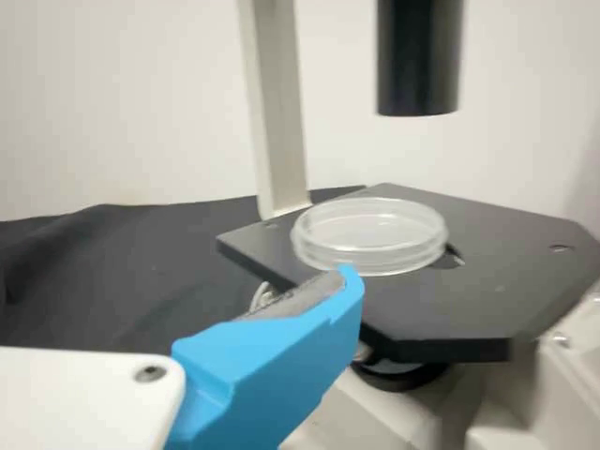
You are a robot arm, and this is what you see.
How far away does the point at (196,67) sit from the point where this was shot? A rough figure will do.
75 cm
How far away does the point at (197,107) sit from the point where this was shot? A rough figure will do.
79 cm
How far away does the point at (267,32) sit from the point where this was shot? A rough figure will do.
29 cm
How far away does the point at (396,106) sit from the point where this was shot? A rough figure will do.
22 cm
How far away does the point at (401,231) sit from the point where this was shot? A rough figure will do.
24 cm
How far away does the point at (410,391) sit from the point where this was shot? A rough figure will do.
23 cm
